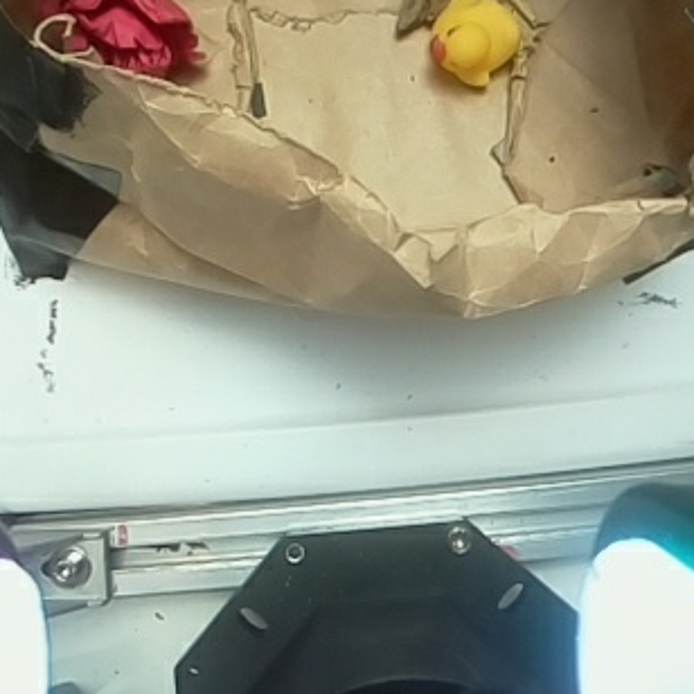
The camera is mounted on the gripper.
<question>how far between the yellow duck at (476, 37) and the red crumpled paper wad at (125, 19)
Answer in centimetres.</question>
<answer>12.9</answer>
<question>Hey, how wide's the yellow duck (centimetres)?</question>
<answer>3.3</answer>
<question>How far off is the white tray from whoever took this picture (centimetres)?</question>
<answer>28.7</answer>
